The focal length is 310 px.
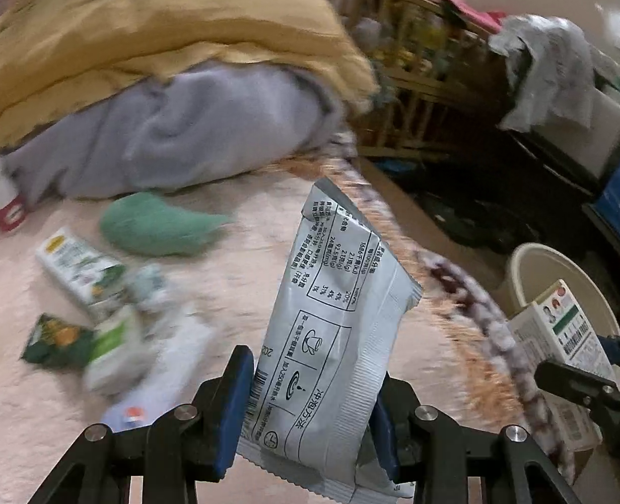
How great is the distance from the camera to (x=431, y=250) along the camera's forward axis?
1.107ft

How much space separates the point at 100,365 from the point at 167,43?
333 millimetres

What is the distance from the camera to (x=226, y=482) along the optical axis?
0.484 ft

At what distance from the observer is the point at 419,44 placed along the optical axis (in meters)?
0.817

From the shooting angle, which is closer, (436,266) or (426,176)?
(436,266)

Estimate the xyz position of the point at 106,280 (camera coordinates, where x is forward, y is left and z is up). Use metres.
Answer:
(0.217, 0.170, -0.020)

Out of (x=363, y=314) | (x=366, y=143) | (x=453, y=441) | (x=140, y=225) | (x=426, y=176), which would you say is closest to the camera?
(x=453, y=441)

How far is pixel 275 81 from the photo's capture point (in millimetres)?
316

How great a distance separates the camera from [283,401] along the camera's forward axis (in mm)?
95

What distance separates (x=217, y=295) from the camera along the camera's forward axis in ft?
0.850

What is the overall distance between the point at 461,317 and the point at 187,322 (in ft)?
0.779

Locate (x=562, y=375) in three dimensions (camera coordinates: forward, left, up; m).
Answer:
(0.115, -0.138, -0.062)

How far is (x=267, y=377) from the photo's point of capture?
0.327 ft

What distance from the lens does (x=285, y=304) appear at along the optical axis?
10.7cm

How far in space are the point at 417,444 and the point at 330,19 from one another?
1.524 ft

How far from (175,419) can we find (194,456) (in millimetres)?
13

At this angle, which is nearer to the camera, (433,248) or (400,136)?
(433,248)

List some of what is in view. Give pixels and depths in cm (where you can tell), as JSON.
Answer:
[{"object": "yellow quilt", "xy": [148, 38], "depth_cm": 25.2}, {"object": "pink plush cover", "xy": [32, 431]}, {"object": "grey blanket", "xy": [179, 133], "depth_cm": 27.1}]
